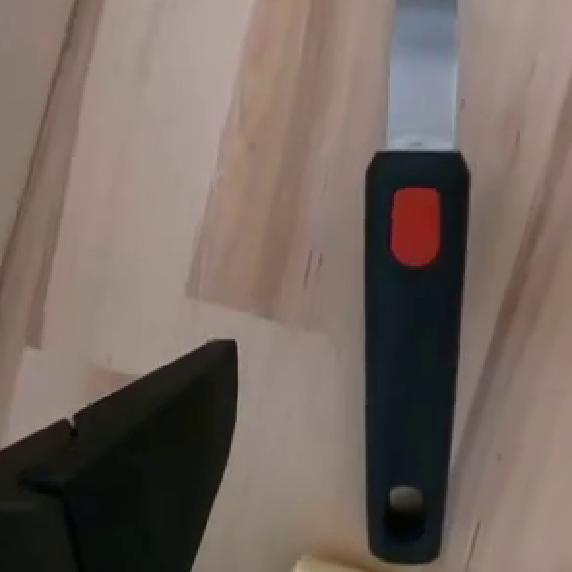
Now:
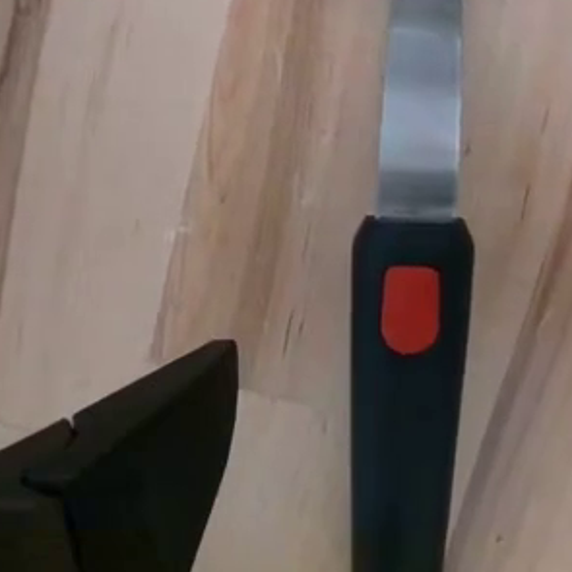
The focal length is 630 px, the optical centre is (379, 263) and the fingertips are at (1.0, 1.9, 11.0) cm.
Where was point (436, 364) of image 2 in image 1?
[438, 275]
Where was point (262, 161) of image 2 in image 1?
[286, 114]
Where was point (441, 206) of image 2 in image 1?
[442, 139]
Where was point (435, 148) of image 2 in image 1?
[436, 90]
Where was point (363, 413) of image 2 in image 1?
[375, 324]
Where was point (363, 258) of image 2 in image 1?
[374, 186]
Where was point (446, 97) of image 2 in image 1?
[445, 50]
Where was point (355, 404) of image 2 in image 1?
[369, 317]
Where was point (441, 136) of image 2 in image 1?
[441, 81]
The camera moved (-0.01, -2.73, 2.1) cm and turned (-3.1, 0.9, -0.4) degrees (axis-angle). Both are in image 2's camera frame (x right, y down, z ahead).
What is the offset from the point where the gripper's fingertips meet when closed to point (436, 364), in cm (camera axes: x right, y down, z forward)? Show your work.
Match in image 1: (438, 275)
Lens distortion: small
Corrected for the turn = (438, 275) rotated by (3.1, -0.9, 0.4) degrees = (428, 241)
Disparity in y = 241 - 364 = -123 px
Pixels from centre = 241 - 263 = -22 px
Depth = (focal length × move down - pixels from centre × move ahead) / disparity = (630 × (-2.73) - (-22) × 2.1) / (-123) = (-1719.9 - (-46.2)) / (-123) = -1673.7 / (-123) = 13.6 cm
Right of the camera = (x - centre x) × depth / focal length = (436 - 379) × 13.6 / 630 = 1.2 cm
Down from the camera = (y - centre y) × depth / focal length = (364 - 263) × 13.6 / 630 = 2.2 cm
Offset = (right, down, depth) - fingertips = (1.2, 2.2, 13.6) - (1.0, 1.9, 11.0) = (0.2, 0.3, 2.6) cm
If I closed now, would that point be between the fingertips? no
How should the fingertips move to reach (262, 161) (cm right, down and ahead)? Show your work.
Match in image 1: (286, 114)
Lens distortion: small
Corrected for the turn = (286, 114) rotated by (3.1, -0.9, 0.4) degrees = (276, 76)
Disparity in y = 76 - 161 = -85 px
Pixels from centre = 76 - 263 = -187 px
Depth = (focal length × move down - pixels from centre × move ahead) / disparity = (630 × (-2.73) - (-187) × 2.1) / (-85) = (-1719.9 - (-392.7)) / (-85) = -1327.2 / (-85) = 15.6 cm
Right of the camera = (x - centre x) × depth / focal length = (262 - 379) × 15.6 / 630 = -2.9 cm
Down from the camera = (y - centre y) × depth / focal length = (161 - 263) × 15.6 / 630 = -2.5 cm
Offset = (right, down, depth) - fingertips = (-2.9, -2.5, 15.6) - (1.0, 1.9, 11.0) = (-3.9, -4.4, 4.6) cm
If I closed now, would that point be between the fingertips? no
